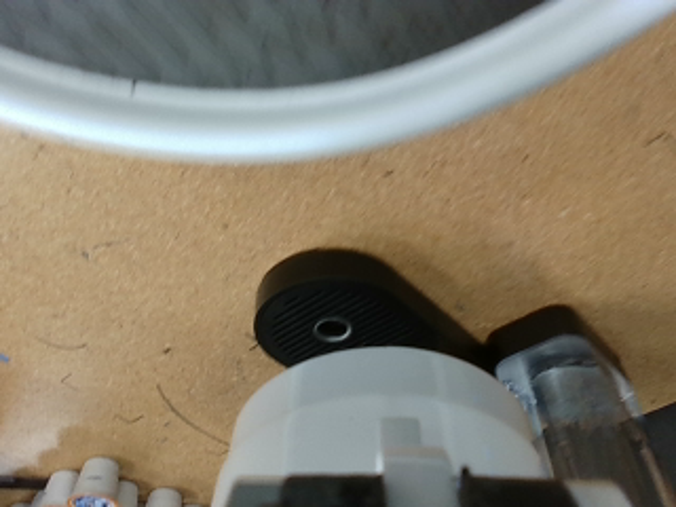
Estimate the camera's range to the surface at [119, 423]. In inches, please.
around 24.5 in
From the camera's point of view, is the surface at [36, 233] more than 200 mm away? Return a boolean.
true
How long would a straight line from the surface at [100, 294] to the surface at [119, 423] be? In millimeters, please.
around 186 mm
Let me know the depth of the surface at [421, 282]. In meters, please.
around 0.492 m
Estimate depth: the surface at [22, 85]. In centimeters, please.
around 16.7 cm
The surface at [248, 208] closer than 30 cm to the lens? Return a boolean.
false
